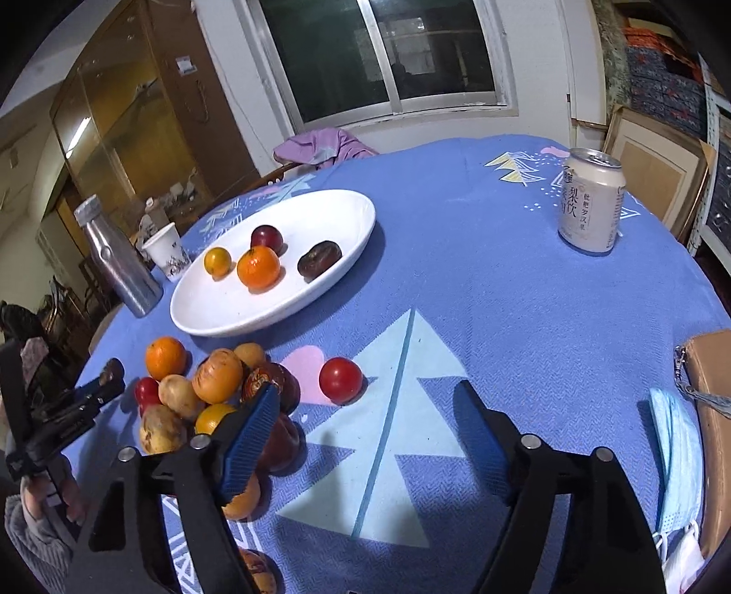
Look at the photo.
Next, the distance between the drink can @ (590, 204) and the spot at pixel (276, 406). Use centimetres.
27.0
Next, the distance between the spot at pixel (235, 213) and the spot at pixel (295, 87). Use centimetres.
115.8
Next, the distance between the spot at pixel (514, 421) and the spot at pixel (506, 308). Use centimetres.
8.8
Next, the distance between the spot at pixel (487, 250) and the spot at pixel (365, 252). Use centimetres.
12.2
